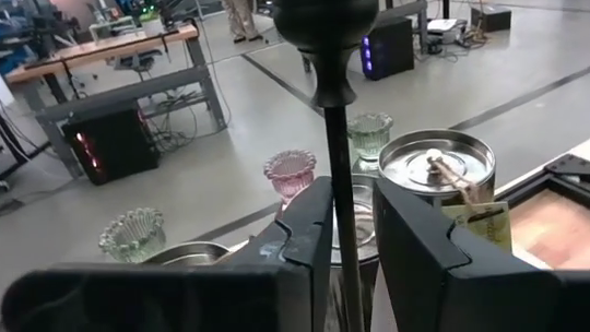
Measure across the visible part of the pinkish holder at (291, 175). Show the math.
Real size ≈ 3.7 cm
Edge pixels: (273, 185), (316, 160)
Size in the image = √((316 − 273)² + (185 − 160)²) = 50 px
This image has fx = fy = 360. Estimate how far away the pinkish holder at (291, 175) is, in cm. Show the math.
Distance = focal length × real size ÷ size in the image = 360 × 3.7 ÷ 50 = 26.6 cm
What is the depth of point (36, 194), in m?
2.598
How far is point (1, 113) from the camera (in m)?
2.795
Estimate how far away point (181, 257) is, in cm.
20.4
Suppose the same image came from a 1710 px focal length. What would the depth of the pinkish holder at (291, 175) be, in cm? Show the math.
Distance = focal length × real size ÷ size in the image = 1710 × 3.7 ÷ 50 = 126.5 cm
